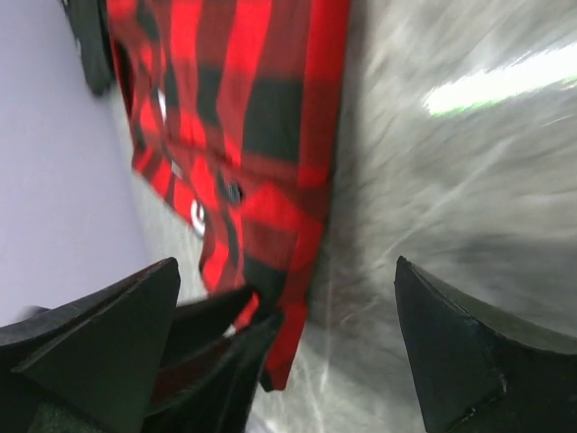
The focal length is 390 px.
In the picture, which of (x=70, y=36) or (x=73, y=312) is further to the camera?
(x=70, y=36)

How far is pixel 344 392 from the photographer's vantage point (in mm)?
252

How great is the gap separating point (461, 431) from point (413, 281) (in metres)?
0.05

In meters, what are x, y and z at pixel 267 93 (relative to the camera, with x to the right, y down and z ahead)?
(-0.010, -0.059, 0.188)

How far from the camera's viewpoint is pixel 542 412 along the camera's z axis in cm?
5.8

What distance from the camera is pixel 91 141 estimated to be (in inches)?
30.11

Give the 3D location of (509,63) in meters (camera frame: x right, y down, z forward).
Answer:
(0.069, -0.048, 0.118)

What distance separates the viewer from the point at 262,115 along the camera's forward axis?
19.4cm

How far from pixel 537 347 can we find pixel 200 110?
0.810ft

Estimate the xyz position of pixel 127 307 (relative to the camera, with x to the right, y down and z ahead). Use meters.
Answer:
(-0.044, 0.025, 0.106)

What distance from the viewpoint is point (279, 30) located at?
0.18 m

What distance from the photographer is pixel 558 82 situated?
108 mm

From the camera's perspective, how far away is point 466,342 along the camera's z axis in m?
0.08

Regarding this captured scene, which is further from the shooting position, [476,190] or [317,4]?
[317,4]

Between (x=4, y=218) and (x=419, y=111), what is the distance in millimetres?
783

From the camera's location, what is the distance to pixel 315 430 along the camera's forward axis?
0.31m

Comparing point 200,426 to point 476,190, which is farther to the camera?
point 200,426

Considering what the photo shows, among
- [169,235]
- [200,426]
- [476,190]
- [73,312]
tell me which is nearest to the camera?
[73,312]

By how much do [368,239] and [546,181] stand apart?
91mm

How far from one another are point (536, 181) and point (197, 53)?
0.21 meters

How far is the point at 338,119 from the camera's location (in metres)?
0.19

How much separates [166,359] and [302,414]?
6.59 inches

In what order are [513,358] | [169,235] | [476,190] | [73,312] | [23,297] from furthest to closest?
1. [23,297]
2. [169,235]
3. [476,190]
4. [73,312]
5. [513,358]
